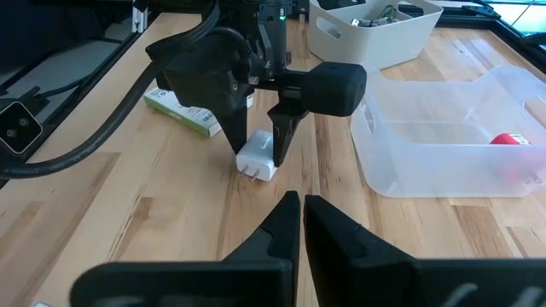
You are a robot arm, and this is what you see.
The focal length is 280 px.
Ignore everything else; how wide is the white charger block located at [257, 166]? [m]
0.036 metres
Compare the depth of the white charger block located at [257, 166] and the box located at [196, 118]; which is closer to the camera?
the white charger block
Not the pixel distance, the real one: how far is the box located at [196, 118] from the white charger block located at [257, 166]? [m]
0.111 metres
